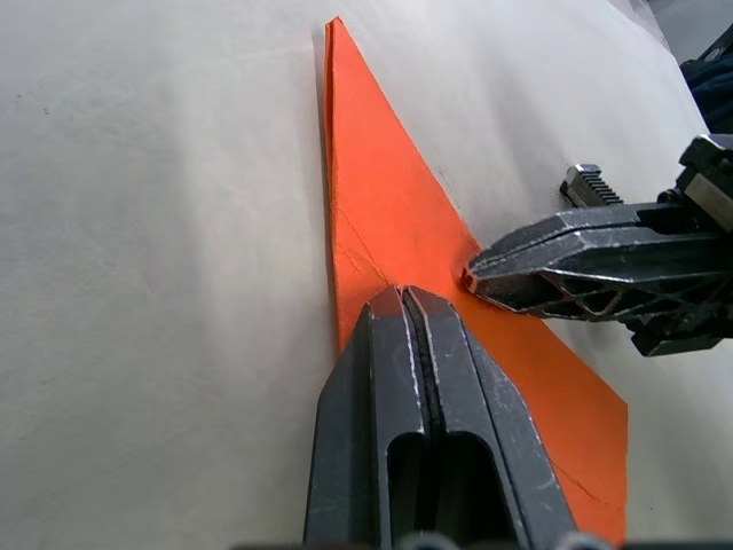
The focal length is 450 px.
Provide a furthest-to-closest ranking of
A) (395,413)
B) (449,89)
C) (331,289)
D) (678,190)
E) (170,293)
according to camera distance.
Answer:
(449,89), (678,190), (331,289), (170,293), (395,413)

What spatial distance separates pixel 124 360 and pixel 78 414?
0.01 meters

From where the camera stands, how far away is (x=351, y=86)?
0.12 m

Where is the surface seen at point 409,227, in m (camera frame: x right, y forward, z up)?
(0.011, 0.113, 0.011)

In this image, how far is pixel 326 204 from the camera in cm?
10.9

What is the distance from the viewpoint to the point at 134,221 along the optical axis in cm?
8.4

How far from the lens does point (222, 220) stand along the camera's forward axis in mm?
95

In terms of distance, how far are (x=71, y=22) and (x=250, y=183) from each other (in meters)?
0.04

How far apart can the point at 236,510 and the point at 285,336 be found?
33 millimetres

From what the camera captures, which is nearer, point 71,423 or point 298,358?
point 71,423

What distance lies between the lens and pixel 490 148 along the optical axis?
0.570ft

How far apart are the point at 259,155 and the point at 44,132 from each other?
1.65 inches

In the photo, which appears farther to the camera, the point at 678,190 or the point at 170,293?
the point at 678,190

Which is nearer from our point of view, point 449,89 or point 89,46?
point 89,46

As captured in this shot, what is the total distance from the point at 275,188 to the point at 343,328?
3.6cm

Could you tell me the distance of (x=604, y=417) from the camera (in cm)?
14.1

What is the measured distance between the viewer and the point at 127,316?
7.8 cm

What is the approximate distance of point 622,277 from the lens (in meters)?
0.11

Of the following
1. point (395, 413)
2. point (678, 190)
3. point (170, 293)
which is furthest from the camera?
point (678, 190)

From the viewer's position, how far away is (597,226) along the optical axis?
122 mm

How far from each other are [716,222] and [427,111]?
0.09m

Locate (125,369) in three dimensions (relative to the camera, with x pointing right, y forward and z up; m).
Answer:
(-0.040, 0.075, -0.016)

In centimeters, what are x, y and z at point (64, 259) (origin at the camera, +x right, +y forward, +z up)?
(-5.0, 7.5, 0.2)
